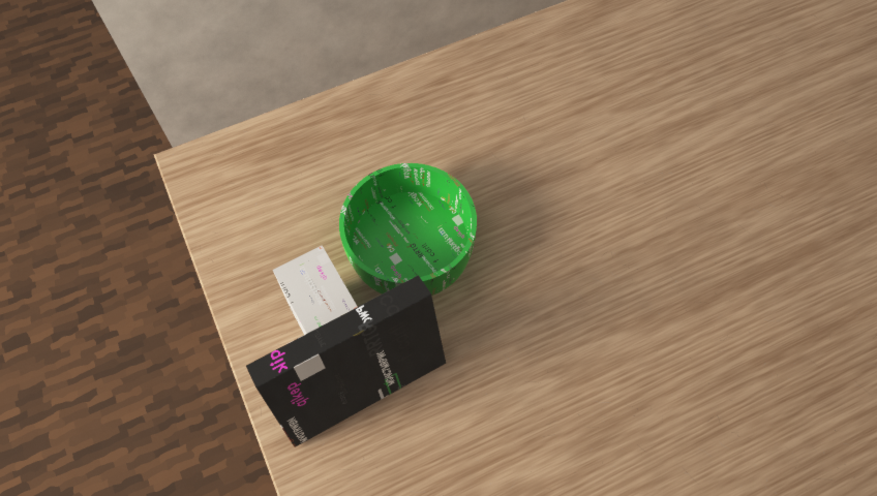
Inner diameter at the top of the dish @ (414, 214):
12.2cm
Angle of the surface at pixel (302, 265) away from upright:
90°
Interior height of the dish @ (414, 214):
4.2cm
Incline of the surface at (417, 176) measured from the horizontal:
87°
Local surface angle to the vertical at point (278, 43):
0°
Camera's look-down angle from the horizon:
62°
